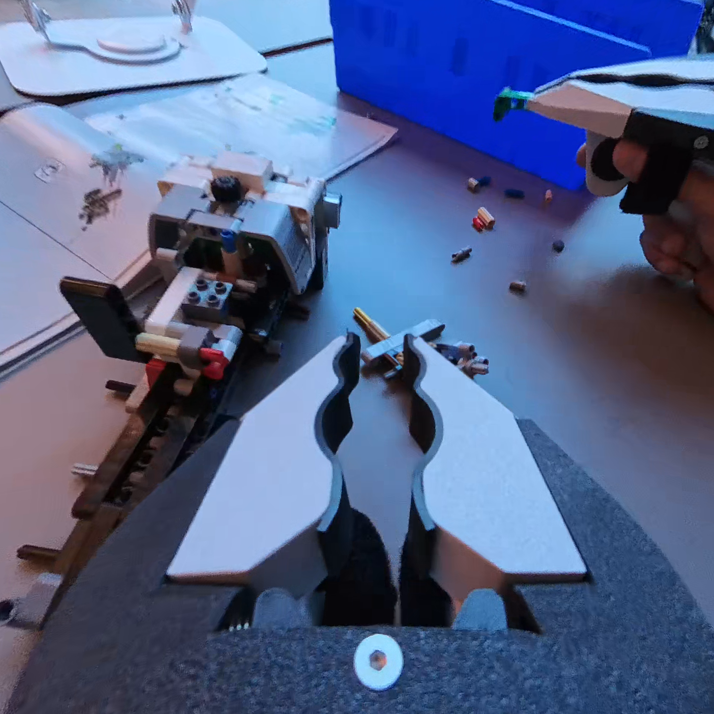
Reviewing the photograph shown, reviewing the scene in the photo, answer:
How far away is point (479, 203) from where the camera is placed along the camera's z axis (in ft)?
1.060

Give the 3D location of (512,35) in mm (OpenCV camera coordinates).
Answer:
(117, -233, 302)

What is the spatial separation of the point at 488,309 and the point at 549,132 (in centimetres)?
18.5

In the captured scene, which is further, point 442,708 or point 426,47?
point 426,47

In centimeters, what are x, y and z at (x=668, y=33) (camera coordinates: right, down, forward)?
(30.2, -30.9, 38.5)

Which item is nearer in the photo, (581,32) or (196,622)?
(196,622)

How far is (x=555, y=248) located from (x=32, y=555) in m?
0.335

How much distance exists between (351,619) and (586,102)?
280mm

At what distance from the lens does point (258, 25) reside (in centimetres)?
53.2

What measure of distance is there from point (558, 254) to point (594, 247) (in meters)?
0.035

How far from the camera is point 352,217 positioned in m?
0.299

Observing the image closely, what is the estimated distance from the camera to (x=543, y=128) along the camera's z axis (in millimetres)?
327

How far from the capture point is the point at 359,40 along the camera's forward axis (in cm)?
38.5

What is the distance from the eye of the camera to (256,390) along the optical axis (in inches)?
7.96

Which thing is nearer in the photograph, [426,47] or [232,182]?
[232,182]

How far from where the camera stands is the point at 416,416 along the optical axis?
10.6 cm

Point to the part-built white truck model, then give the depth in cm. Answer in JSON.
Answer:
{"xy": [228, 237], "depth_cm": 17.4}

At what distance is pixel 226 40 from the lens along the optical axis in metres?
0.477

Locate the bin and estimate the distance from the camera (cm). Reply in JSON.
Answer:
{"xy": [476, 52], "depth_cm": 32.6}
